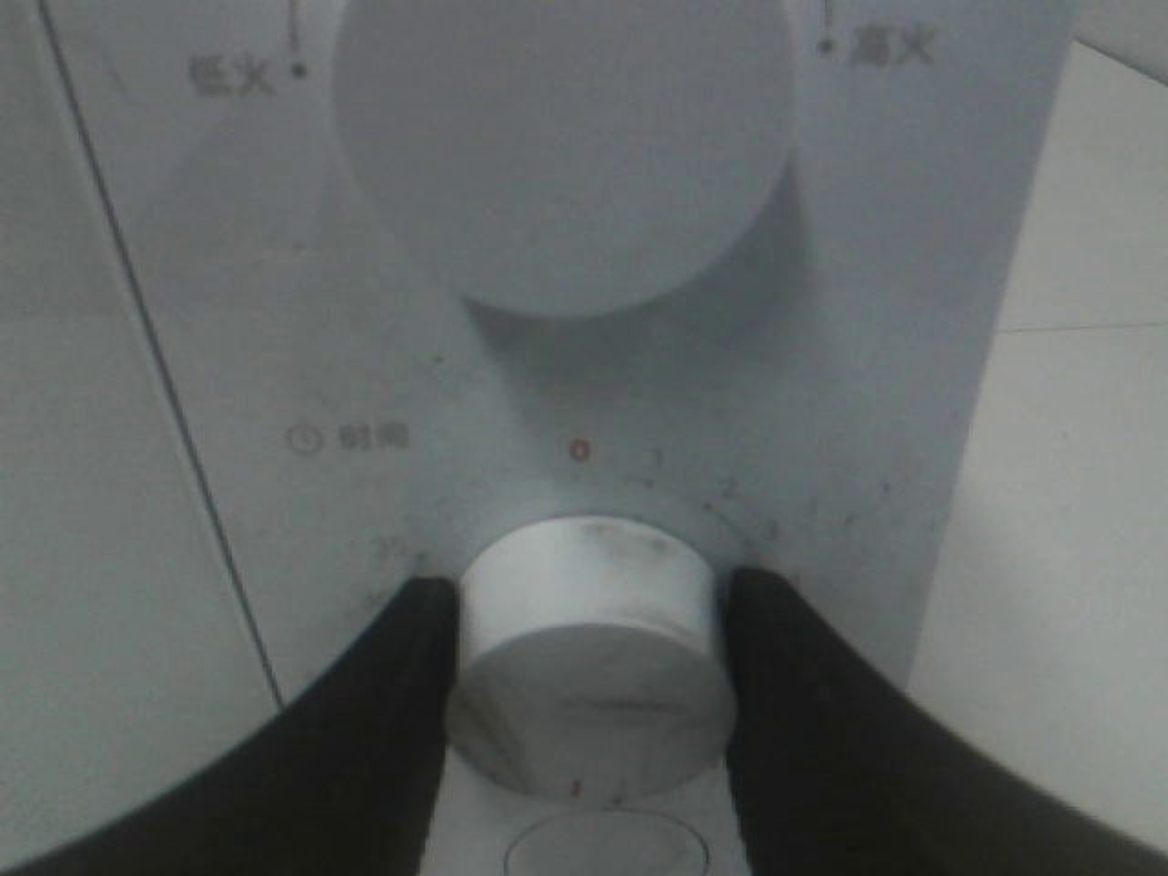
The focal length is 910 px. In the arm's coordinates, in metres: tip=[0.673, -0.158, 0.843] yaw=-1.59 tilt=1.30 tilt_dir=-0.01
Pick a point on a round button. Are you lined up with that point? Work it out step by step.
Round button: at (561, 156)
Spot straight below the gripper: (584, 639)
Error right in the image ≈ -0.002 m
Error up in the image ≈ -0.008 m (as if seen from straight overhead; perspective puts the point's pixel above the landing spot)
Image right, in the arm's axes = (cos(yaw), sin(yaw)) = (cos(-1.59), sin(-1.59)) = (-0.019, -1.000)
Image up, in the arm's axes = (-sin(yaw), cos(yaw)) = (1.000, -0.019)
Move = error right × image right + error up × image up = -0.002 × (-0.019, -1.000) + (-0.008) × (1.000, -0.019) = (-0.008, 0.002) m
Target = tip + move = (0.673, -0.158) + (-0.008, 0.002) = (0.665, -0.156) m
Length of the move = √((-0.008)² + 0.002²) = 0.008 m
Lined up (within 0.02 m)? 0.008 < 0.02, so yes
